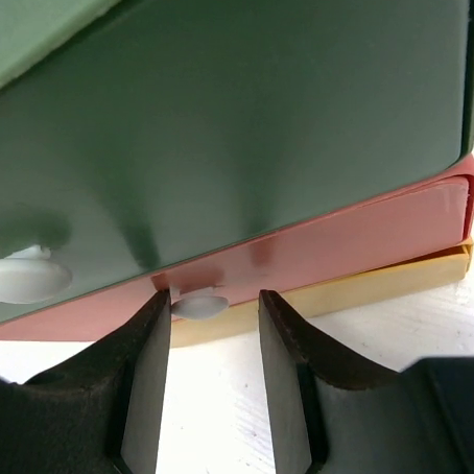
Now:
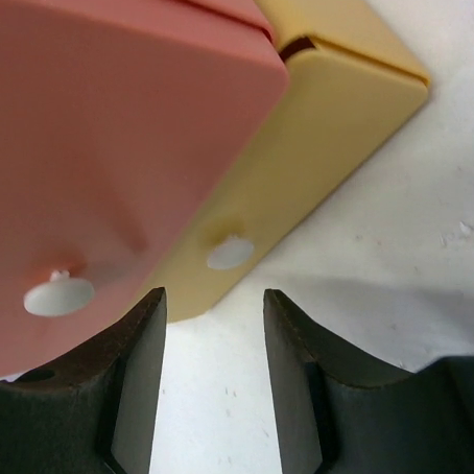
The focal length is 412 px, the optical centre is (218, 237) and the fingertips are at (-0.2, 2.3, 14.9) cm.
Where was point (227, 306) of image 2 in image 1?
[205, 346]
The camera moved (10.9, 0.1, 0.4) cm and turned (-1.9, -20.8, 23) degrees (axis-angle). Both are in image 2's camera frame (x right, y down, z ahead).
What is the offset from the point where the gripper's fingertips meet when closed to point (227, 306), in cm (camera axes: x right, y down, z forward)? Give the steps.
Match in image 1: (205, 346)
Lens distortion: small
Corrected for the turn = (205, 346) rotated by (1.9, 20.8, -23) degrees = (401, 304)
Shift in x = 401 − 227 = 174 px
Pixels from centre = 401 − 218 = 183 px
Depth = (focal length × move right − pixels from centre × move ahead) / shift = (412 × 10.9 − 183 × 0.4) / 174 = (4490.8 − 73.2) / 174 = 4417.6 / 174 = 25.4 cm
Right of the camera = (x − centre x) × depth / focal length = (227 − 218) × 25.4 / 412 = 0.6 cm
Down from the camera = (y − centre y) × depth / focal length = (306 − 237) × 25.4 / 412 = 4.3 cm
From the fingertips = (right, down, depth) − fingertips = (0.6, 4.3, 25.4) − (-0.2, 2.3, 14.9) = (0.8, 2.0, 10.5) cm
Between the fingers? no
